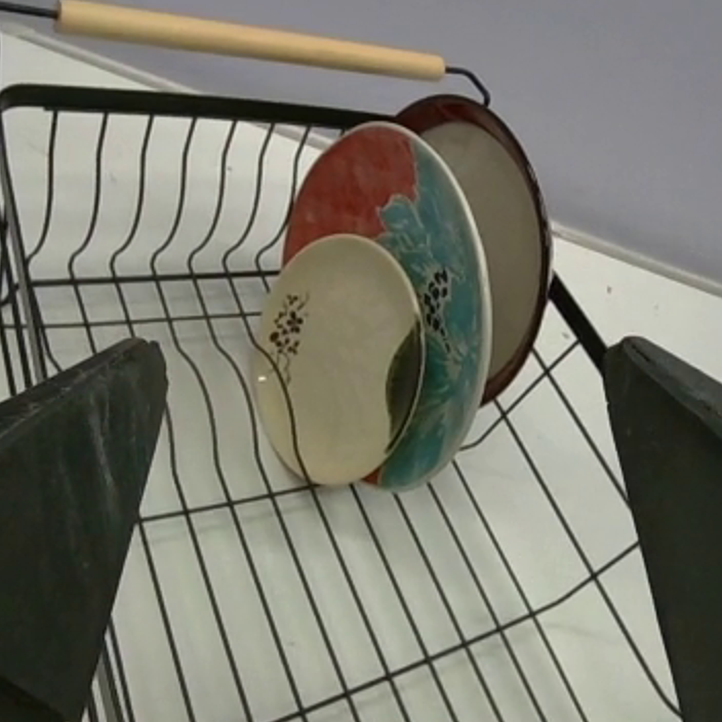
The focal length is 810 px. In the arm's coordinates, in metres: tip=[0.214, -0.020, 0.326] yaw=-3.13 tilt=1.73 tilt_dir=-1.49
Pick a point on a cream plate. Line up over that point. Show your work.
Cream plate: pixel (339, 337)
Going straight down, the gripper lands: below the image
Error right in the image ≈ 0.064 m
Error up in the image ≈ 0.242 m
Image right, in the arm's axes = (cos(yaw), sin(yaw)) = (cos(-3.13), sin(-3.13)) = (-1.000, -0.012)
Image up, in the arm's axes = (-sin(yaw), cos(yaw)) = (0.012, -1.000)
Move = error right × image right + error up × image up = 0.064 × (-1.000, -0.012) + 0.242 × (0.012, -1.000) = (-0.061, -0.243) m
New position = tip + move = (0.214, -0.020) + (-0.061, -0.243) = (0.153, -0.263) m
Length of the move = √((-0.061)² + (-0.243)²) = 0.251 m
Lined up before moving (within 0.02 m)? 0.251 ≥ 0.02, so no
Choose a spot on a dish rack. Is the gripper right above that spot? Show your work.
Dish rack: pixel (472, 608)
Going straight down, the gripper lands: below the image
Error right in the image ≈ 0.184 m
Error up in the image ≈ 0.128 m
Image right, in the arm's axes = (cos(yaw), sin(yaw)) = (cos(-3.13), sin(-3.13)) = (-1.000, -0.012)
Image up, in the arm's axes = (-sin(yaw), cos(yaw)) = (0.012, -1.000)
Move = error right × image right + error up × image up = 0.184 × (-1.000, -0.012) + 0.128 × (0.012, -1.000) = (-0.182, -0.130) m
New position = tip + move = (0.214, -0.020) + (-0.182, -0.130) = (0.032, -0.150) m
Length of the move = √((-0.182)² + (-0.130)²) = 0.224 m
Lined up (within 0.02 m)? 0.224 ≥ 0.02, so no
